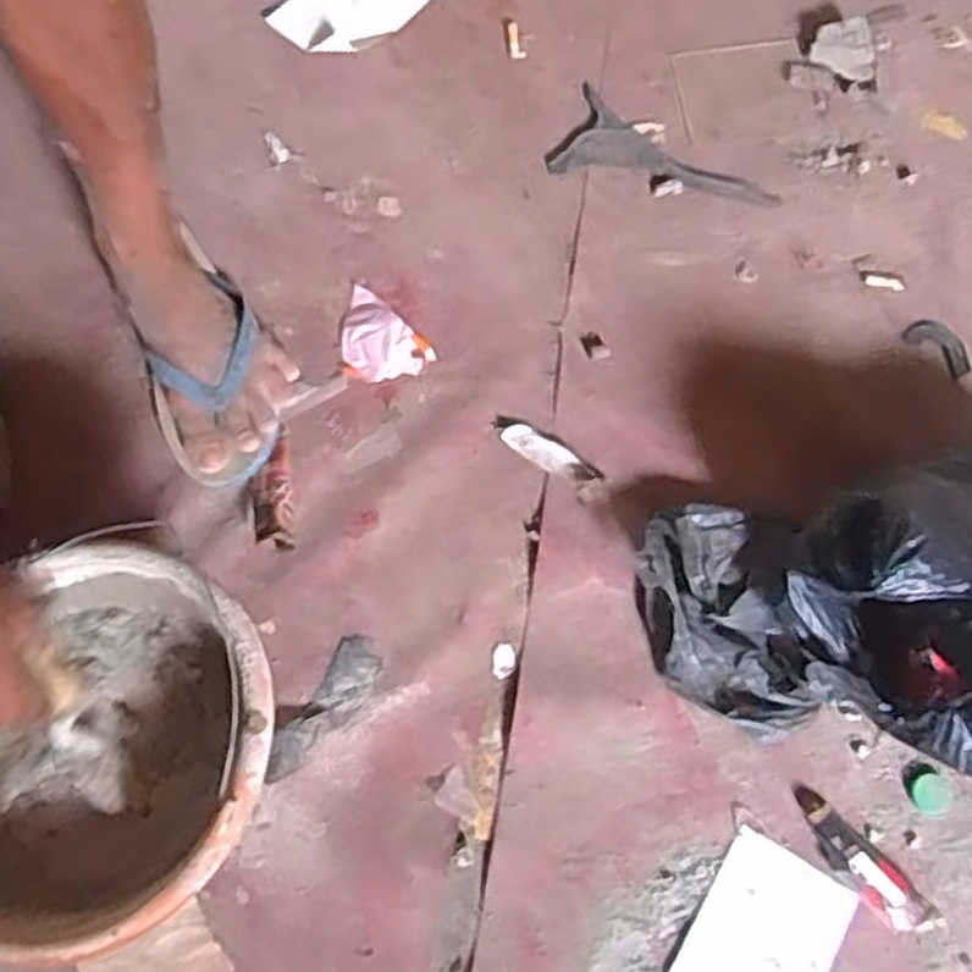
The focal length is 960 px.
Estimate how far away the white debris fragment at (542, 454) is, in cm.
83.8
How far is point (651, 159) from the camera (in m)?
0.909
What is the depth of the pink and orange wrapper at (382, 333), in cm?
86.6
